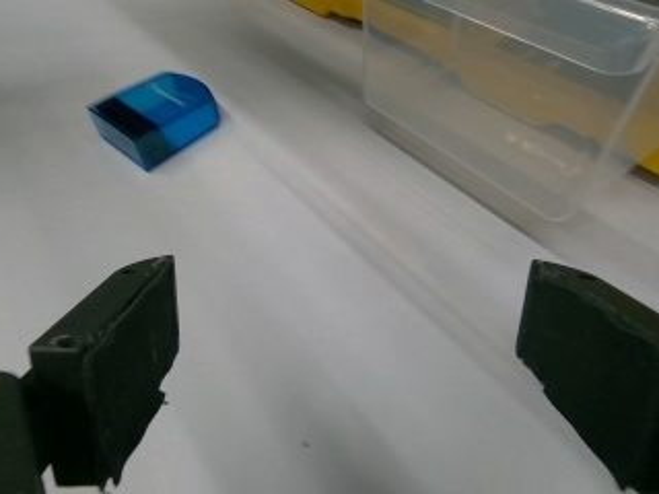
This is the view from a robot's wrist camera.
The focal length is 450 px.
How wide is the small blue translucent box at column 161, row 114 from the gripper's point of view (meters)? Roughly 0.064 m
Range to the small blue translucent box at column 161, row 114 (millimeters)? Roughly 246 mm
